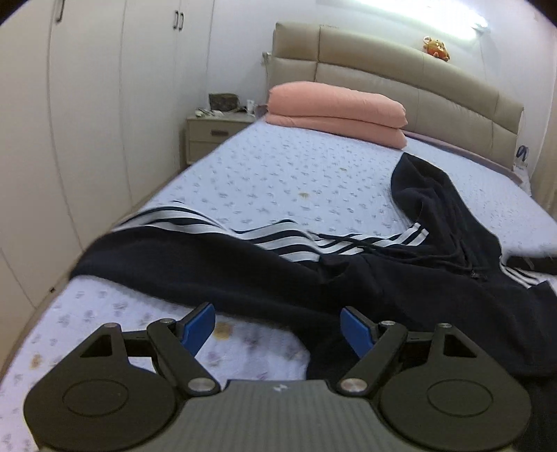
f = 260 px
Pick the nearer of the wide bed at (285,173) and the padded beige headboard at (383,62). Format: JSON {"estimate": "wide bed"}
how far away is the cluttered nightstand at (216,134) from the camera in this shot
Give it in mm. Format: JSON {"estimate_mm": 1521}
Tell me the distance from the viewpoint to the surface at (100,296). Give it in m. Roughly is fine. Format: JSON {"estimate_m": 0.25}
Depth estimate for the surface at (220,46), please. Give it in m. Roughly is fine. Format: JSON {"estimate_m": 1.47}
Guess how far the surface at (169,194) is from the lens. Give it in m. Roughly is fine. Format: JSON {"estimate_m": 0.46}
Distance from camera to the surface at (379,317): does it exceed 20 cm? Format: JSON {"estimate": true}
